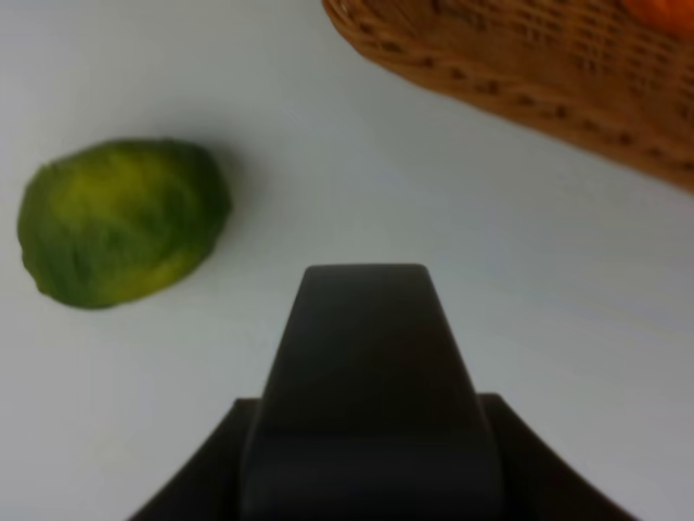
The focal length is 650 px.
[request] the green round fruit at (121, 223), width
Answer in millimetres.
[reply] Around 60 mm across.
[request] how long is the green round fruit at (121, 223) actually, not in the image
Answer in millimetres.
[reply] I make the green round fruit at (121, 223) about 84 mm.
